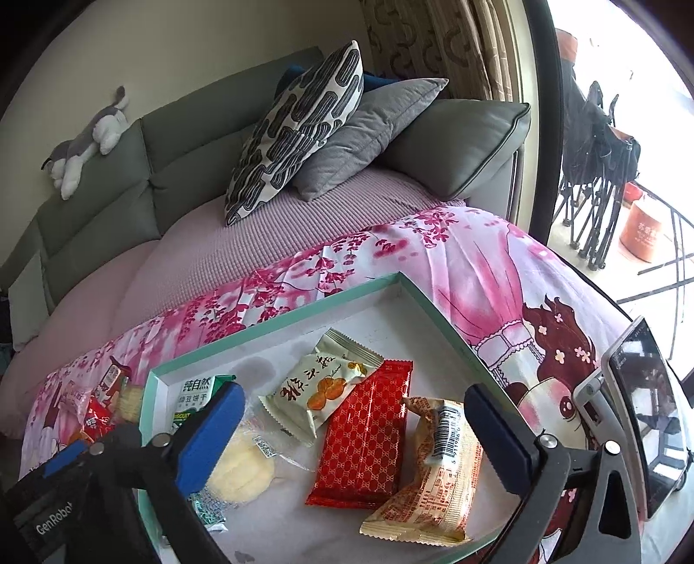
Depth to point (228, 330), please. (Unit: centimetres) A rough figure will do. 28 cm
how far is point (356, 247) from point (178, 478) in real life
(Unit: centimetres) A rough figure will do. 33 cm
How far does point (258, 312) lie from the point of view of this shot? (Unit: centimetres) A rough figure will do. 30 cm
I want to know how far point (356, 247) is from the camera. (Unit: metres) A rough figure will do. 0.35 m
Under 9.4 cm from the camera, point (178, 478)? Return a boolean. true
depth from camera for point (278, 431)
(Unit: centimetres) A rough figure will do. 18 cm
